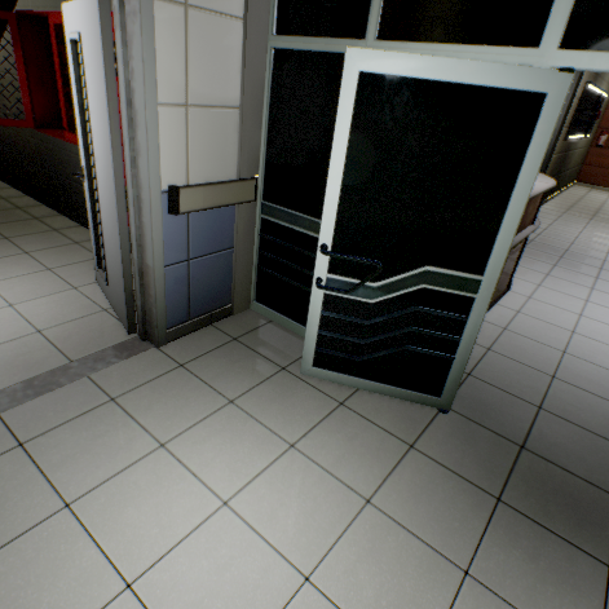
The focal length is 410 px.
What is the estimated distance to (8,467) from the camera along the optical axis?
1.99 meters

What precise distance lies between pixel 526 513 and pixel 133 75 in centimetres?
309

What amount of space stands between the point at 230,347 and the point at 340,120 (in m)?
1.76

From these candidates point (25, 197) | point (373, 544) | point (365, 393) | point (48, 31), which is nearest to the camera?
point (373, 544)

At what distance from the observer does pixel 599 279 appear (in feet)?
17.7

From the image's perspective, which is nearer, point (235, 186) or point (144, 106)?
point (144, 106)

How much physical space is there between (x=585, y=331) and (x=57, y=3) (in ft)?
19.4

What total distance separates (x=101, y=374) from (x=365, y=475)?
5.77 ft

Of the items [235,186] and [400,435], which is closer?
[400,435]

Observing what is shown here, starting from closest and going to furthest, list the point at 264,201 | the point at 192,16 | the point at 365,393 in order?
the point at 192,16, the point at 365,393, the point at 264,201

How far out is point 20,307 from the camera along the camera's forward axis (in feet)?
10.6

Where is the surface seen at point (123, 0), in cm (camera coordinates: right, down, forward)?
(-92, -154, 206)

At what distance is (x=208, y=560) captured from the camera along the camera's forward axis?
1.74 m

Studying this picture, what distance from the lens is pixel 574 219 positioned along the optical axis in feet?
27.8

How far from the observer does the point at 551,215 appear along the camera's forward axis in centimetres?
853

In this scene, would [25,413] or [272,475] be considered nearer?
[272,475]

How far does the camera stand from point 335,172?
7.38 ft

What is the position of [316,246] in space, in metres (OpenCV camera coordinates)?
(0.08, -0.43, 3.02)

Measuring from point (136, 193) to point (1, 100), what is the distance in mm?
4460

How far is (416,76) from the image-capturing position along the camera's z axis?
197 centimetres

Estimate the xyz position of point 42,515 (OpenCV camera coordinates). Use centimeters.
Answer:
(-116, 93, 181)

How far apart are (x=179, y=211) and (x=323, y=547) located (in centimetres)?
206

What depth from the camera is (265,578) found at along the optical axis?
171 centimetres
